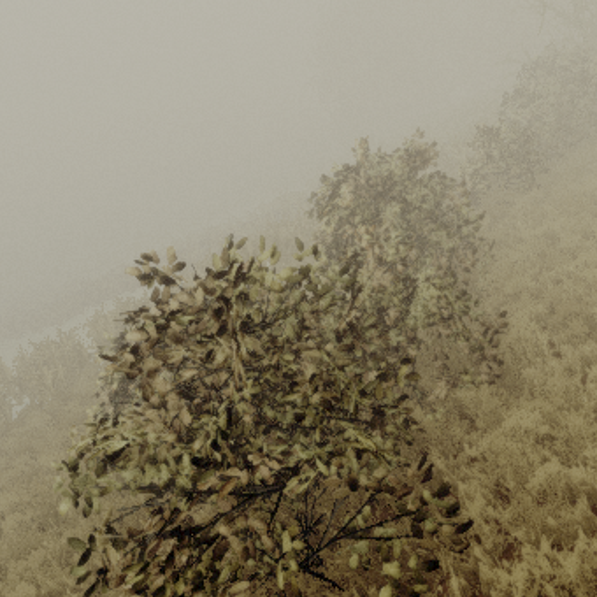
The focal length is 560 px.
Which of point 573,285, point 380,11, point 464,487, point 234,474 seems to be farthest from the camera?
point 380,11

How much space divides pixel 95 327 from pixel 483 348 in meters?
16.7

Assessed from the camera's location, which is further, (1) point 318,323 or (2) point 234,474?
(1) point 318,323

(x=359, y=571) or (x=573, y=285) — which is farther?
(x=573, y=285)

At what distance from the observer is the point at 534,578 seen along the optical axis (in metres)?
5.16

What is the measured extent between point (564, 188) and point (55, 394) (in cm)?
1502

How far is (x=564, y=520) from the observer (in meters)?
5.32

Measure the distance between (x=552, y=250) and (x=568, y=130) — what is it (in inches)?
404

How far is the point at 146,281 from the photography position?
5.20 m

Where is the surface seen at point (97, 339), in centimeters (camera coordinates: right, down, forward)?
(-708, 130, 1985)

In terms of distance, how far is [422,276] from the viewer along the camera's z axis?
7.90 metres

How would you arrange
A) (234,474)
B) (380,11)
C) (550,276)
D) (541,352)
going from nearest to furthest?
(234,474) → (541,352) → (550,276) → (380,11)

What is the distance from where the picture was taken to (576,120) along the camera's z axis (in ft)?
60.1

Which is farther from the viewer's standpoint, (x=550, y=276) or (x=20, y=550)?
(x=550, y=276)

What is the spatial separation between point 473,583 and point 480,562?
38 centimetres

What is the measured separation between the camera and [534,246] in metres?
11.6

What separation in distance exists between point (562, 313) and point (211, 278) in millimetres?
6182

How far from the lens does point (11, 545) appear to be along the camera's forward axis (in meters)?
9.29
